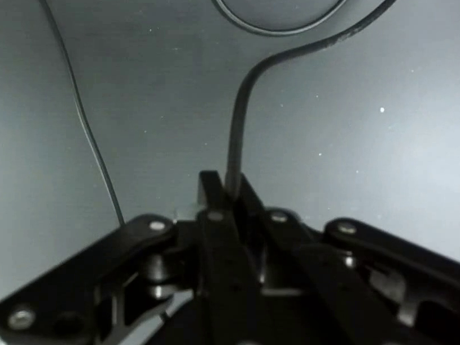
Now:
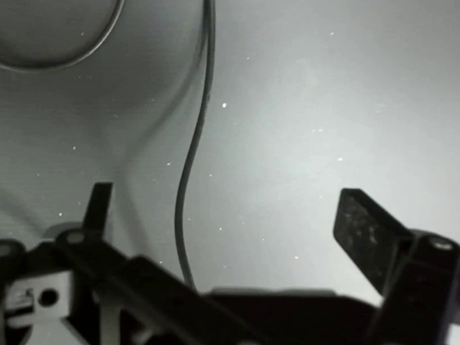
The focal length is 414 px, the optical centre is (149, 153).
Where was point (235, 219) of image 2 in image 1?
[371, 217]
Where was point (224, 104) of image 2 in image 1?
[382, 109]
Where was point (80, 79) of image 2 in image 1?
[258, 69]
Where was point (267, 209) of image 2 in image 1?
[406, 214]
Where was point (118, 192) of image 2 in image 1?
[267, 171]
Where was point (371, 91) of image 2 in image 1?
out of view
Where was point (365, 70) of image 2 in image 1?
out of view
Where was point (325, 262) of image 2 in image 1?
hidden
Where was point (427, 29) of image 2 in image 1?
out of view
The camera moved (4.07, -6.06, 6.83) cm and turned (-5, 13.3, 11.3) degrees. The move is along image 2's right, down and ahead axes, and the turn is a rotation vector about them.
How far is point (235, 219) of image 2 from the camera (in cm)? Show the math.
Match in image 1: (371, 217)
Lens distortion: small
Corrected for the turn = (371, 217) rotated by (5, -13.3, -11.3) degrees = (263, 145)
Disparity in y = 145 − 219 = -74 px
Pixels from centre = 145 − 153 = -8 px
Depth = (focal length × move down − pixels from centre × move ahead) ÷ disparity = (414 × (-6.06) − (-8) × 6.83) ÷ (-74) = (-2508.84 − (-54.64)) ÷ (-74) = -2454.2 ÷ (-74) = 33.2 cm
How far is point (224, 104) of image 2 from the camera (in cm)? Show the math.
Match in image 1: (382, 109)
Lens distortion: small
Corrected for the turn = (382, 109) rotated by (5, -13.3, -11.3) degrees = (256, 45)
Disparity in y = 45 − 104 = -59 px
Pixels from centre = 45 − 153 = -108 px
Depth = (focal length × move down − pixels from centre × move ahead) ÷ disparity = (414 × (-6.06) − (-108) × 6.83) ÷ (-59) = (-2508.84 − (-737.64)) ÷ (-59) = -1771.2 ÷ (-59) = 30.0 cm
